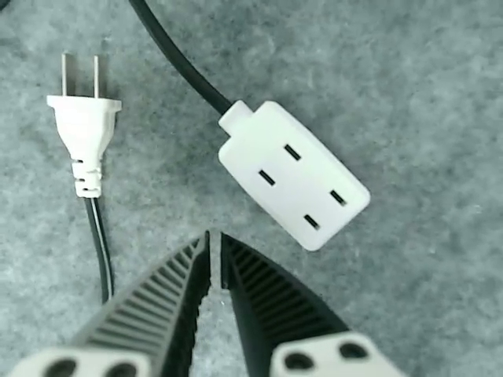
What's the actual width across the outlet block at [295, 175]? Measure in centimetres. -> roughly 3.0cm
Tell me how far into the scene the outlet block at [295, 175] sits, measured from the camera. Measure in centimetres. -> roughly 11.9cm
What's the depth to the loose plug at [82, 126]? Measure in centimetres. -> roughly 13.0cm
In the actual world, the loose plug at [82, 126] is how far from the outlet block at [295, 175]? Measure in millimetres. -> roughly 79mm
